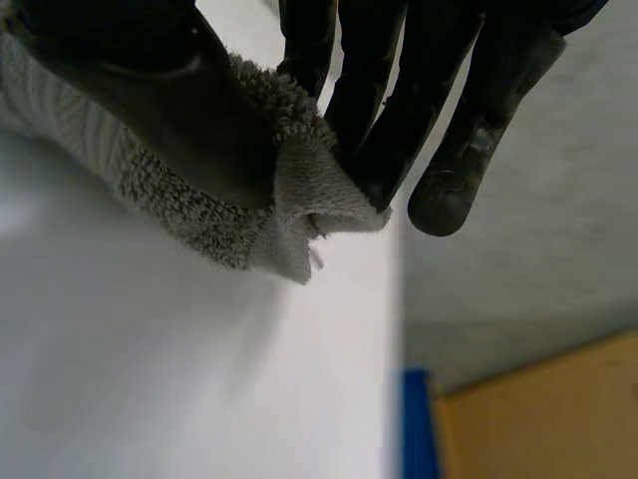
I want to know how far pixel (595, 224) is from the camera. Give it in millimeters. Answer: 922
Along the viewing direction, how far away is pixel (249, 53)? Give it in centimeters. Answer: 46.1
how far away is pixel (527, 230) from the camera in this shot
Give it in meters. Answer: 0.976
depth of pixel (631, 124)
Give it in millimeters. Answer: 765
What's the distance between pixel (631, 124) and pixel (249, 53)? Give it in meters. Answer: 0.763
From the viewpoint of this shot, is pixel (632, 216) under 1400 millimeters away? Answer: yes
